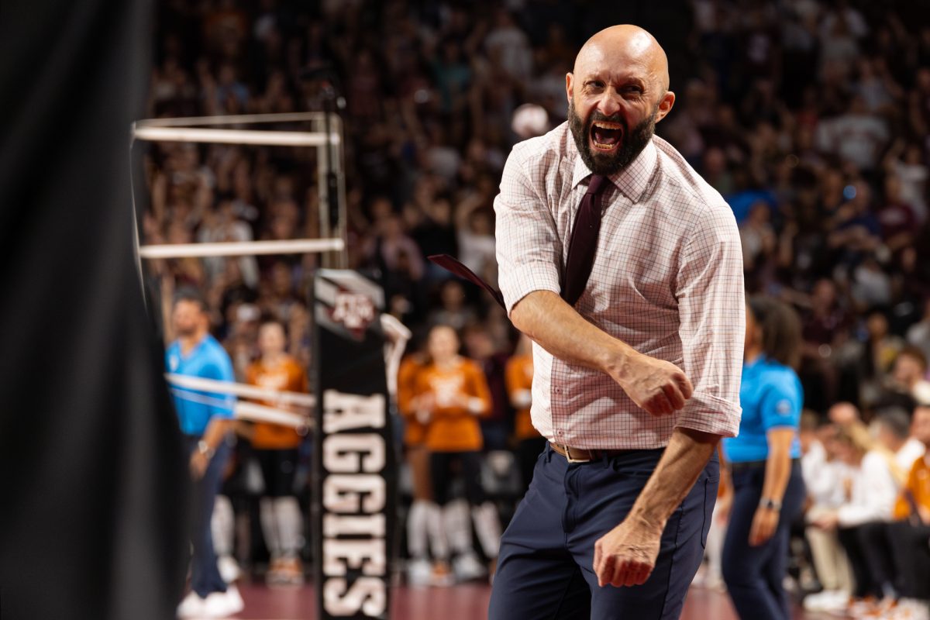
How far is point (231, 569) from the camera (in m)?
16.76
